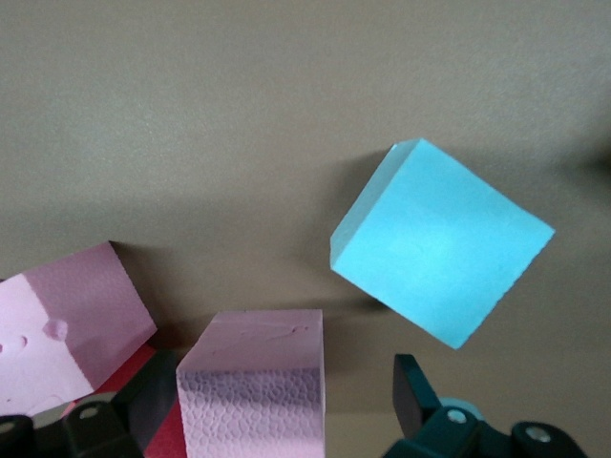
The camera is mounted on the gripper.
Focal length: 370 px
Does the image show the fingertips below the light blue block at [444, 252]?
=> yes
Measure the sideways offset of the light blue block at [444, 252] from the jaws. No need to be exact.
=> right: 6cm
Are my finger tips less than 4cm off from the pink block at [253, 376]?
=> yes
